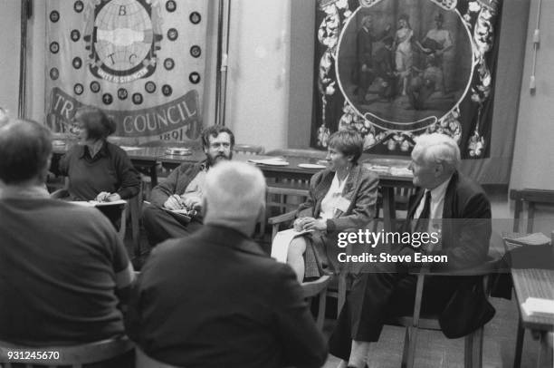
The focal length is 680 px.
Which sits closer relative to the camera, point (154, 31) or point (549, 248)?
point (549, 248)

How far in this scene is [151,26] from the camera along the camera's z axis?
6703 mm

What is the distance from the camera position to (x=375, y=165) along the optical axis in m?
5.33

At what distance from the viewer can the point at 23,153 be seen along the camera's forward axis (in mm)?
1882

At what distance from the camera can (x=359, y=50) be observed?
5992 mm

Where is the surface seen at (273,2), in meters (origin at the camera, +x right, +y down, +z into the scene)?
(-0.03, -1.72, 6.47)

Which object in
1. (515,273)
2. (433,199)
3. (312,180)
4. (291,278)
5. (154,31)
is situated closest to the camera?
(291,278)

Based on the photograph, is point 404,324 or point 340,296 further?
point 340,296

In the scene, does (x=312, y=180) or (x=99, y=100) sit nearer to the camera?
(x=312, y=180)

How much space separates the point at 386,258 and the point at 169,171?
374 centimetres

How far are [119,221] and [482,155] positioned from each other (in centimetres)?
308

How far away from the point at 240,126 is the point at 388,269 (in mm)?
3895

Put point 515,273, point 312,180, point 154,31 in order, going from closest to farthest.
point 515,273, point 312,180, point 154,31

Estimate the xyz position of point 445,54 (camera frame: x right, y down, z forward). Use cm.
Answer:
(141, -108, 570)

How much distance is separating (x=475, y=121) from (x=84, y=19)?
3.96 metres

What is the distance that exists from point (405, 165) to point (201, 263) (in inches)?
150

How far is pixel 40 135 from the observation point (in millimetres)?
1902

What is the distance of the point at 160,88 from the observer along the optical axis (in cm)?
677

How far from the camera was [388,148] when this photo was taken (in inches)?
237

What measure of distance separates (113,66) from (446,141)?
15.2ft

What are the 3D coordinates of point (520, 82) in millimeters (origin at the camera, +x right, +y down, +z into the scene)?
(2004, -829, 5613)

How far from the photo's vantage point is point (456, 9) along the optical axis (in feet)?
18.6

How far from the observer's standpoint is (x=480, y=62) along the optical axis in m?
5.62
